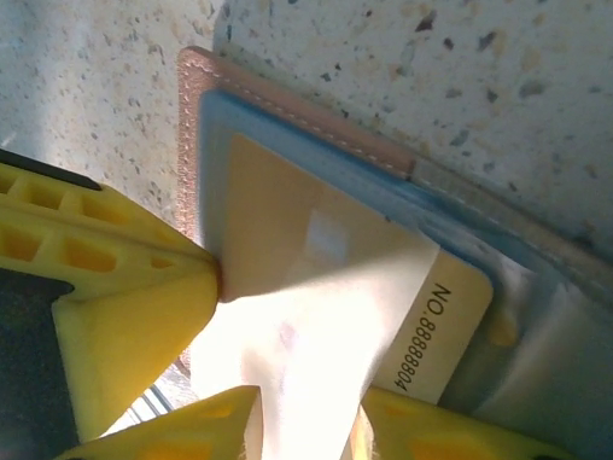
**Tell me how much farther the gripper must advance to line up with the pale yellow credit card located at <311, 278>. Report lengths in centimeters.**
1.0 cm

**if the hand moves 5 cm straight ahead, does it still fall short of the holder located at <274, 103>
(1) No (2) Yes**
1

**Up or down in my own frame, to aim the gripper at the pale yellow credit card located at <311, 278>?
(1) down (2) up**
2

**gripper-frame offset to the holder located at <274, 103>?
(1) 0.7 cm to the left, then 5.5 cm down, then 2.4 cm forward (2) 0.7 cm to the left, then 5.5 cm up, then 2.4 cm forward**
2

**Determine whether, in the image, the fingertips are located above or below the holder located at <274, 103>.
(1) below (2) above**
1

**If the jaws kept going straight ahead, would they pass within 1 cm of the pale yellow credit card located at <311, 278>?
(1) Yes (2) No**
2

